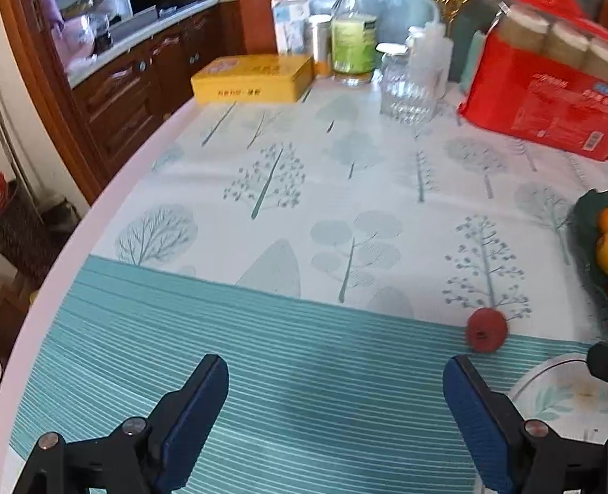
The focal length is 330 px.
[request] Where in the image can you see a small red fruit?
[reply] <485, 330>
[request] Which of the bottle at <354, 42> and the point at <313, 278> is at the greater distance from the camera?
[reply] the bottle at <354, 42>
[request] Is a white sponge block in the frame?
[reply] no
